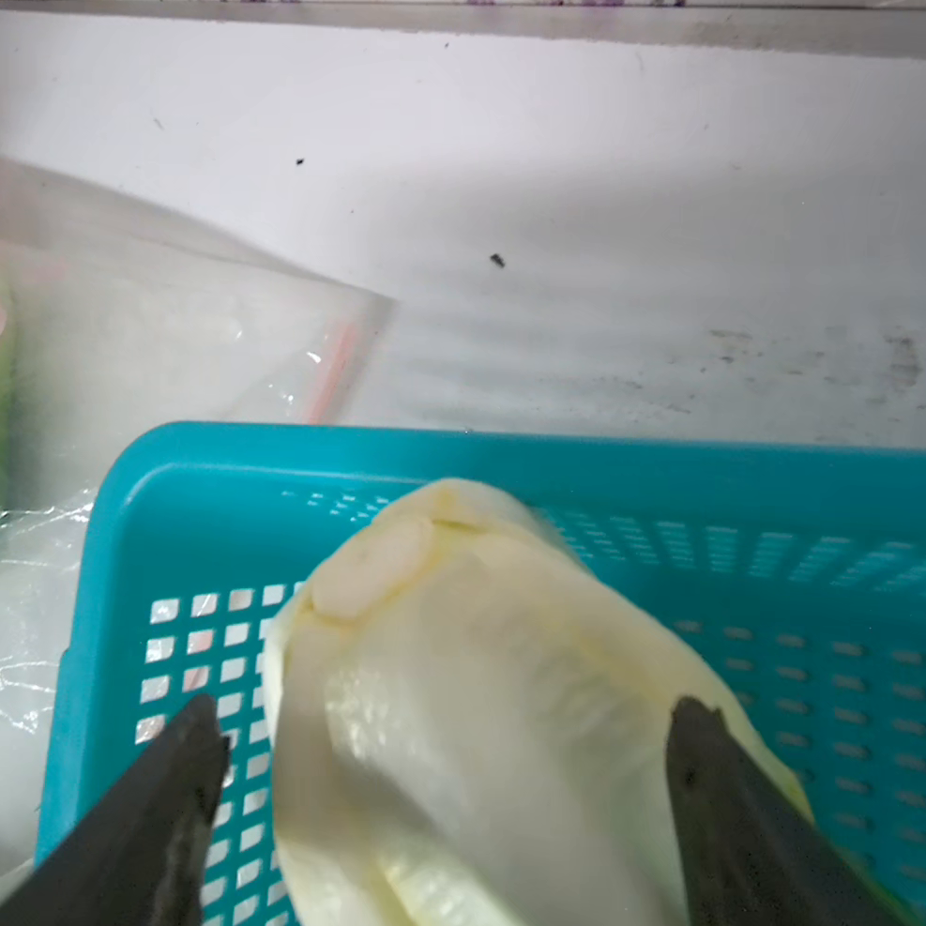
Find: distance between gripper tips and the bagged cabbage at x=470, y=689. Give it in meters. ~0.009 m
